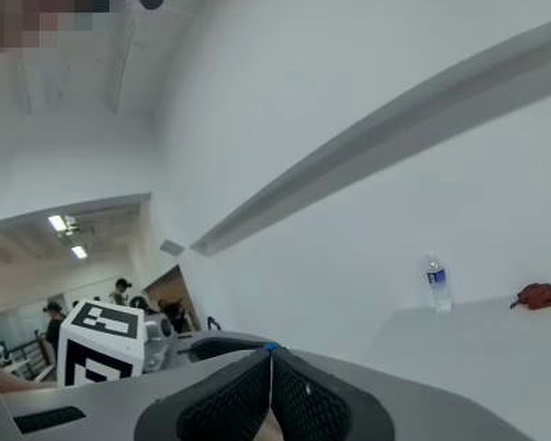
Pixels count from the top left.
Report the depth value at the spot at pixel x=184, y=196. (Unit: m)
About 1.475 meters.

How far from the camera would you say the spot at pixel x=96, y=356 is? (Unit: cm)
About 9.9 centimeters.

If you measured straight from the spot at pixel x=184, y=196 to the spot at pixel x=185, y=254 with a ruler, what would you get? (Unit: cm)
About 46.3 centimeters.

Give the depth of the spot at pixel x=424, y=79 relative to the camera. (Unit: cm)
About 43.4 centimeters.

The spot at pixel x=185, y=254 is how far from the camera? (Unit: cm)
About 159.0 centimeters.

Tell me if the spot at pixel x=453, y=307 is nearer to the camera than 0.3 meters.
No.

